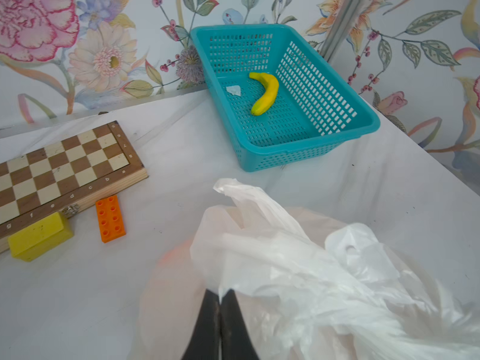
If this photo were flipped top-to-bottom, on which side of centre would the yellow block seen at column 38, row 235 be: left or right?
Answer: left
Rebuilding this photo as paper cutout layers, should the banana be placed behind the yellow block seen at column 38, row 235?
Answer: yes
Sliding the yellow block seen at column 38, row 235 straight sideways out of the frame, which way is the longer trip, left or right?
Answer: right
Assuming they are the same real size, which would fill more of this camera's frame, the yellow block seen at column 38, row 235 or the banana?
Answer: the yellow block
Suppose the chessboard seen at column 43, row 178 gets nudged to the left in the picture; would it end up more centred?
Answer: no
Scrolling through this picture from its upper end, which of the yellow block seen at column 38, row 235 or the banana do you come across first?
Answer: the banana
